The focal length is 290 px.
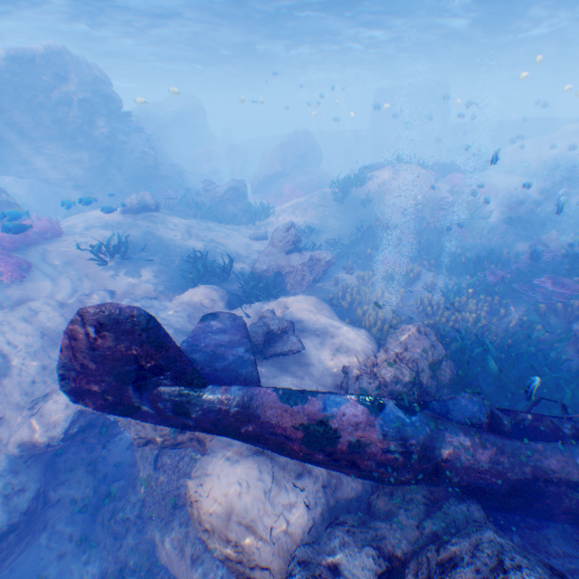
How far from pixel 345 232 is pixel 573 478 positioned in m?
13.7

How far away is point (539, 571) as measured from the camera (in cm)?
251

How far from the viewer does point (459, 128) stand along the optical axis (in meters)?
35.9

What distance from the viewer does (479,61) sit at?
33812 mm

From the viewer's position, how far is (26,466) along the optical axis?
6930 mm

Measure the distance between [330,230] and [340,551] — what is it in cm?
1484

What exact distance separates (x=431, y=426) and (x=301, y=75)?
47746 millimetres

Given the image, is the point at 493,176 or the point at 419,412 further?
the point at 493,176

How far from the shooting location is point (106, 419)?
761cm

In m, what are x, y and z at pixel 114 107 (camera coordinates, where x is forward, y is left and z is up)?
(18.48, 11.18, 11.64)

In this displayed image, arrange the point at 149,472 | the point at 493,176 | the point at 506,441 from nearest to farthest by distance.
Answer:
the point at 506,441 → the point at 149,472 → the point at 493,176

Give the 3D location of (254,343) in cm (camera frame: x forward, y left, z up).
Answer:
(705, 85, -131)

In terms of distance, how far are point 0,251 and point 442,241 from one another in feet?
56.8

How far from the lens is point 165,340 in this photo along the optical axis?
392cm

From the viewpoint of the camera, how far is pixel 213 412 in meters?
4.21

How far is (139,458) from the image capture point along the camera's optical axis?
810 cm

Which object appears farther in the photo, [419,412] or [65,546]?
[65,546]

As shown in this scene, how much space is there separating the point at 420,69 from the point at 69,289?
46.7 meters

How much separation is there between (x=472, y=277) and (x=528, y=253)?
240 cm

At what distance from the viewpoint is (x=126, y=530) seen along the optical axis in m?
7.67

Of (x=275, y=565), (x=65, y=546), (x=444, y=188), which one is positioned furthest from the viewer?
(x=444, y=188)

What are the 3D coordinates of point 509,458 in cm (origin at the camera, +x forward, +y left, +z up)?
(405, -308, -236)

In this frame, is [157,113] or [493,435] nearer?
[493,435]
